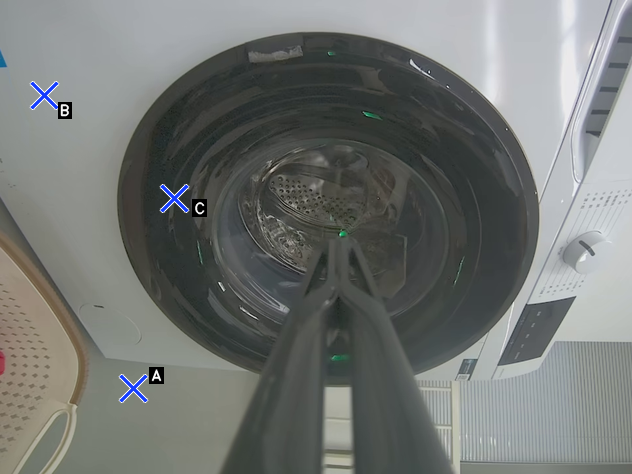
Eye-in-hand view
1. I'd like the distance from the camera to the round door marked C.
410 millimeters
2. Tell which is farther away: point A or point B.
point A
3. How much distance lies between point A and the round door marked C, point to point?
564 millimeters
